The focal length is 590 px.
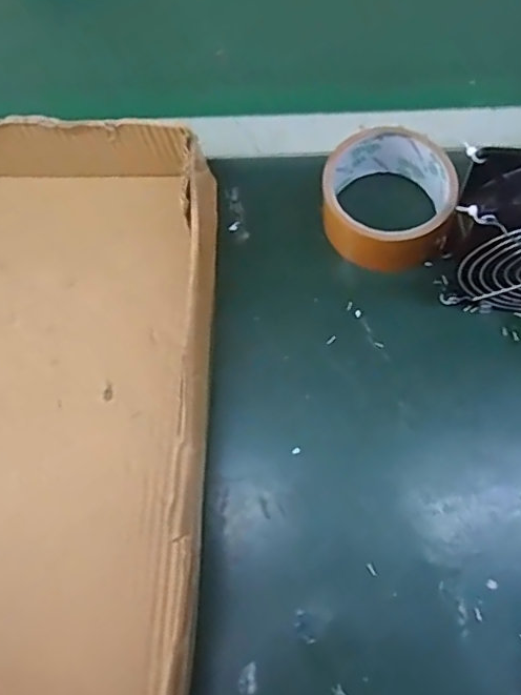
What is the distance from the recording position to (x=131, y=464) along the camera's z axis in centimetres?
38.6

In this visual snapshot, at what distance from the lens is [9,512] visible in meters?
0.392

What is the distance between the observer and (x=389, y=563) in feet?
1.157

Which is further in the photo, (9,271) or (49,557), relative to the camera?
(9,271)

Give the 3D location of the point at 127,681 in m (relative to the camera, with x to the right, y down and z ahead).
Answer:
(-0.071, 0.184, 0.347)

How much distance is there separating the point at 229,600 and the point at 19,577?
0.418 ft

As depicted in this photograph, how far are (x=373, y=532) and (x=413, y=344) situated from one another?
0.404 feet

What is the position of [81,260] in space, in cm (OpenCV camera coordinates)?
(-12.4, -6.3, 43.1)

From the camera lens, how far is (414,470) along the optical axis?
36.7 centimetres

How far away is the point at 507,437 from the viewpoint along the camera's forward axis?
36.6 centimetres

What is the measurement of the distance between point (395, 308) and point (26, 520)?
10.64 inches

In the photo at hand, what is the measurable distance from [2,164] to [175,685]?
0.358 m

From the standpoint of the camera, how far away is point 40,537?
1.256 ft

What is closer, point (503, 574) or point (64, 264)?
point (503, 574)

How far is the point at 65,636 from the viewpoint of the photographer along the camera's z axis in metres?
0.362

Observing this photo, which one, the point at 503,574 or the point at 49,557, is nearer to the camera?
the point at 503,574

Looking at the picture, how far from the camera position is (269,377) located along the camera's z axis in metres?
0.392

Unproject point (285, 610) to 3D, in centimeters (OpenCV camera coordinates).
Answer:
(1.6, 15.2, 35.2)

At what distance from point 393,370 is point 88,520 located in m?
0.212

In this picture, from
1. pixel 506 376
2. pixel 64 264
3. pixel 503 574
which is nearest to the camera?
pixel 503 574

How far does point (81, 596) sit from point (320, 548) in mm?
143

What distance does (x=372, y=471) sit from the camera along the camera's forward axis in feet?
1.211

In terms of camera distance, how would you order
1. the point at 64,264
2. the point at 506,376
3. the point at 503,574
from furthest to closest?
the point at 64,264 → the point at 506,376 → the point at 503,574
